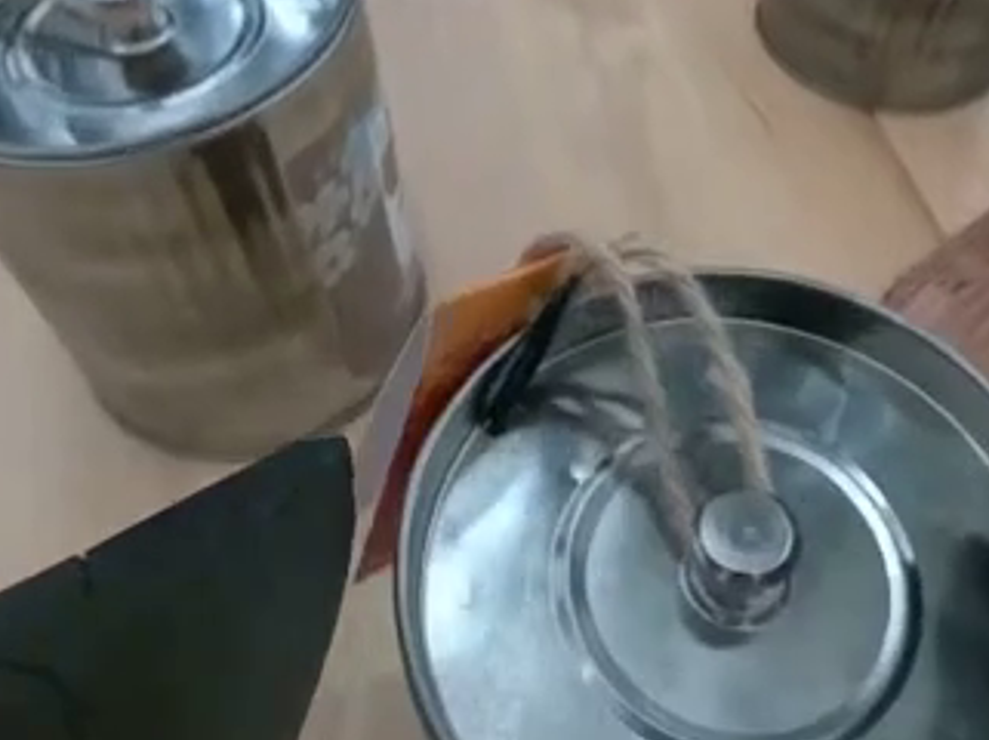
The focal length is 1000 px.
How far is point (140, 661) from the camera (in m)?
0.065
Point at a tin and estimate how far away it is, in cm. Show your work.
Pixel: (121, 60)
Edges: (7, 267), (363, 12)
Apparent size = sqrt((363 - 7)^2 + (267 - 12)^2) = 438 px
Real size: about 7.2 cm
Depth = focal length * real size / apparent size = 1000 * 7.2 / 438 = 16.4 cm
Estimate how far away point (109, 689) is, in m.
0.062
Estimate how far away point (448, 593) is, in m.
0.111
